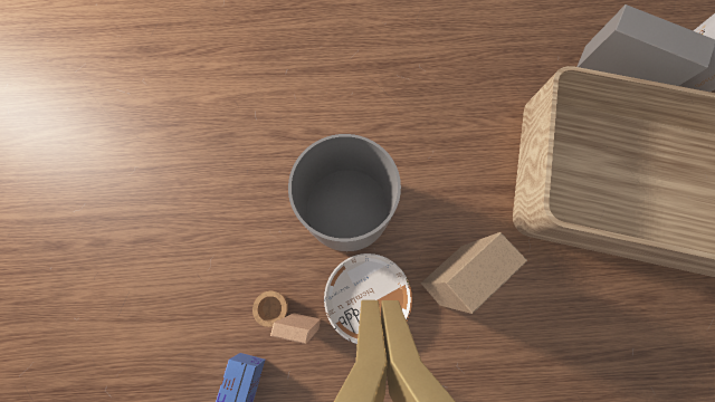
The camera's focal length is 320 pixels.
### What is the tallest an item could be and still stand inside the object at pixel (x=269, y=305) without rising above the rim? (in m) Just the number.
0.012

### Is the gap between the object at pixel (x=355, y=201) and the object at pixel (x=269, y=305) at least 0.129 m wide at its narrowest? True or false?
false

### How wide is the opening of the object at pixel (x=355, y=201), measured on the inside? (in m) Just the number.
0.082

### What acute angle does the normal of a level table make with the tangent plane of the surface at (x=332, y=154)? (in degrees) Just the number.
0

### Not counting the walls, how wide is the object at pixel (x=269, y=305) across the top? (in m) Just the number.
0.022

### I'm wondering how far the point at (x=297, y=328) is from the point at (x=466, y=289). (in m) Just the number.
0.121

